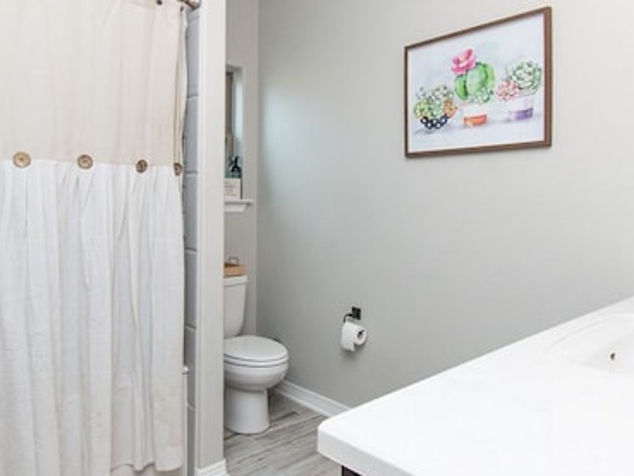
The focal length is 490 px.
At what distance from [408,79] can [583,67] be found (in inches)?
28.8

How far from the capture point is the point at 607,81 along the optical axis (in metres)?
1.64

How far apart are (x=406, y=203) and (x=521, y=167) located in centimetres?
54

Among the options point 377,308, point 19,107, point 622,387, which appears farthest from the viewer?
point 377,308

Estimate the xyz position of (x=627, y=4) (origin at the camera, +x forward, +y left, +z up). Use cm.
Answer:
(158, -101, 76)

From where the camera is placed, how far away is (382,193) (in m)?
2.36

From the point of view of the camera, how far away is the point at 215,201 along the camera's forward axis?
1.97m

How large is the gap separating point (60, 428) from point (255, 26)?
2420 millimetres

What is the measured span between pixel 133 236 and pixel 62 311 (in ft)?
1.12

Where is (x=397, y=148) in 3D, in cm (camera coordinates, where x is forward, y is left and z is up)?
(228, -37, 42)

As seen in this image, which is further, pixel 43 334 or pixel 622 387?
pixel 43 334

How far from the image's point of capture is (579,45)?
1692 millimetres

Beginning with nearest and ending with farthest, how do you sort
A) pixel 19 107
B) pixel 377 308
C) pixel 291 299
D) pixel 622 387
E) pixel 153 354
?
1. pixel 622 387
2. pixel 19 107
3. pixel 153 354
4. pixel 377 308
5. pixel 291 299

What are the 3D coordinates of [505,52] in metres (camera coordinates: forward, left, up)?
(1.87, -0.72, 0.72)

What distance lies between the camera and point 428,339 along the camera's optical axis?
7.22 ft

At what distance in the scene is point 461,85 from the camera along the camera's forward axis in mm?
2009

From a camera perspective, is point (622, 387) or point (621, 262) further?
point (621, 262)

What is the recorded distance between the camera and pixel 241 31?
9.62 feet

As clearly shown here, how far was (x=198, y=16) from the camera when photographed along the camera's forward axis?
74.2 inches

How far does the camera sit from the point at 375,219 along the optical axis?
94.3 inches

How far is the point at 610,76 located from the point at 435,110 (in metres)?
0.66

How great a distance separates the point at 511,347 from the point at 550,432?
33 cm

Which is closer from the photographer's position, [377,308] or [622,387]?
[622,387]
